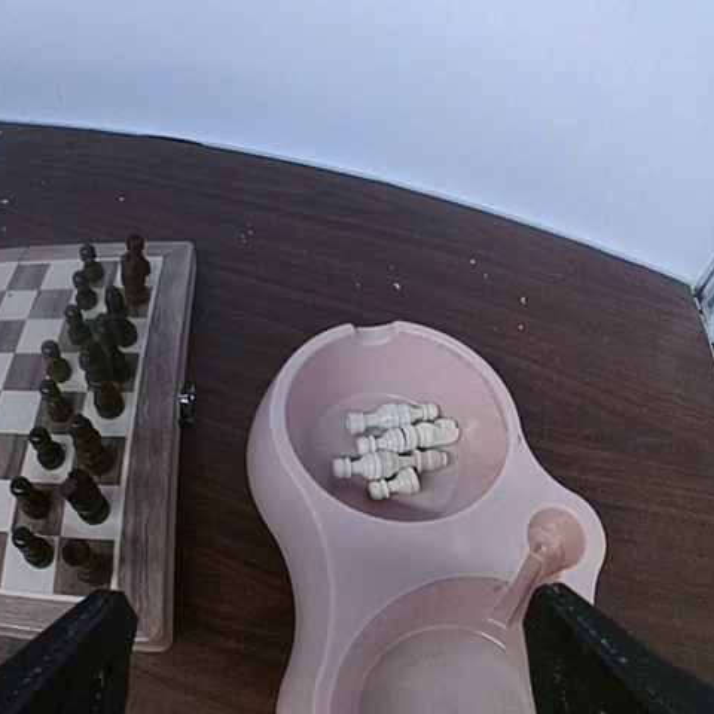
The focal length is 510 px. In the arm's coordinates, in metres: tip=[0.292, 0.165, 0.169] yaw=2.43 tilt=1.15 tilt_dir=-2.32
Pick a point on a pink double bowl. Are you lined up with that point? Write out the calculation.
Pink double bowl: at (412, 586)
Where the gripper would land if it went straight down: (309, 676)
Error right in the image ~ 0.045 m
Error up in the image ~ 0.039 m
Image right, in the arm's axes = (cos(yaw), sin(yaw)) = (cos(2.43), sin(2.43)) = (-0.757, 0.653)
Image up, in the arm's axes = (-sin(yaw), cos(yaw)) = (-0.653, -0.757)
Move = error right * image right + error up * image up = 0.045 * (-0.757, 0.653) + 0.039 * (-0.653, -0.757) = (-0.060, 0.000) m
Target = tip + move = (0.292, 0.165) + (-0.060, 0.000) = (0.232, 0.165) m
Length of the move = sqrt((-0.060)**2 + 0.000**2) = 0.060 m
Lined up (within 0.02 m)? 0.060 >= 0.02, so no
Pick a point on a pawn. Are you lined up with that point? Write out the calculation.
Pawn: at (36, 549)
Where the gripper would land if it went straight down: (309, 676)
Error right in the image ~ -0.131 m
Error up in the image ~ 0.046 m
Image right, in the arm's axes = (cos(yaw), sin(yaw)) = (cos(2.43), sin(2.43)) = (-0.757, 0.653)
Image up, in the arm's axes = (-sin(yaw), cos(yaw)) = (-0.653, -0.757)
Move = error right * image right + error up * image up = -0.131 * (-0.757, 0.653) + 0.046 * (-0.653, -0.757) = (0.069, -0.120) m
Target = tip + move = (0.292, 0.165) + (0.069, -0.120) = (0.361, 0.045) m
Length of the move = sqrt(0.069**2 + (-0.120)**2) = 0.138 m
Lined up (within 0.02 m)? 0.138 >= 0.02, so no
